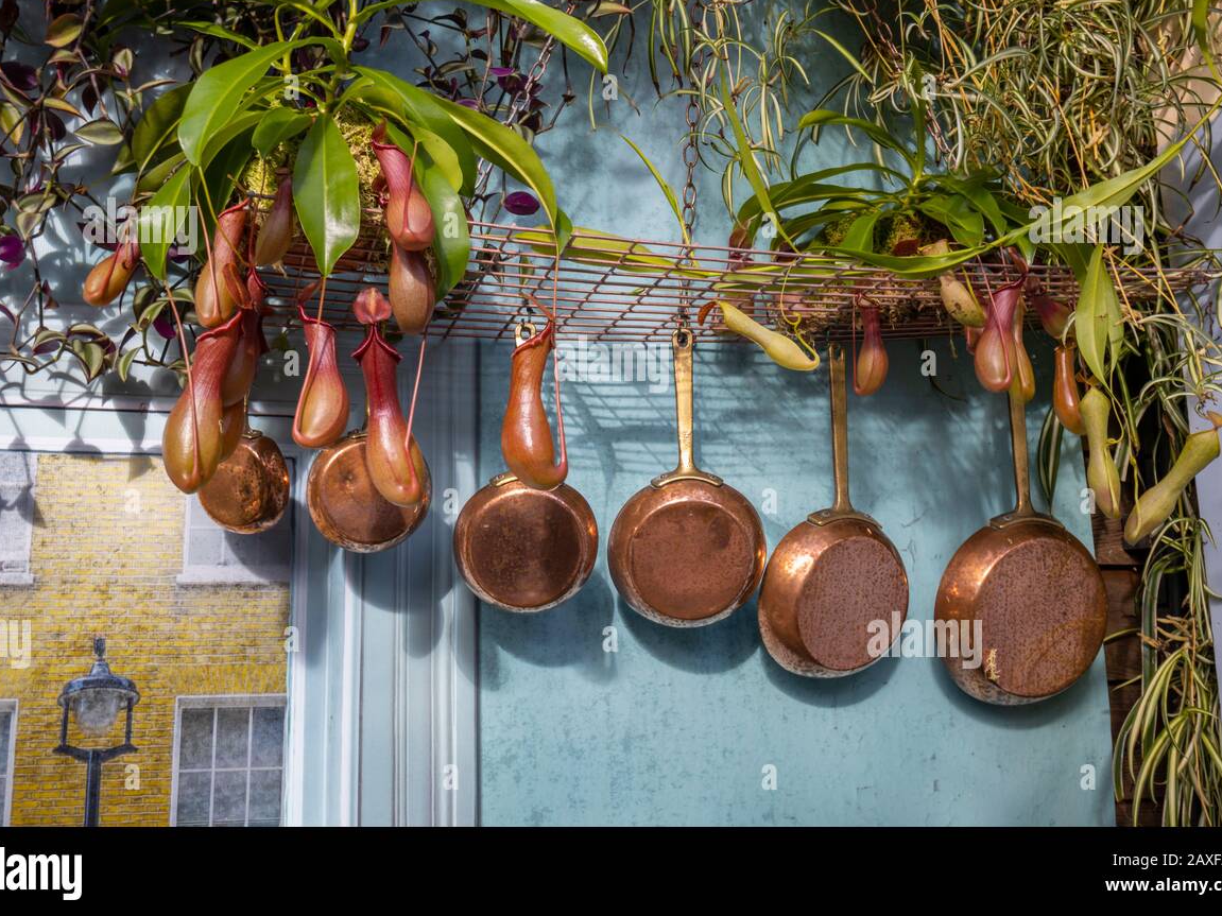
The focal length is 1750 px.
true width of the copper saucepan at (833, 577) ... 0.15m
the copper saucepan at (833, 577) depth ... 1.91m
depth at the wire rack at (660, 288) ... 1.77m
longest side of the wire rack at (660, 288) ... 0.96m
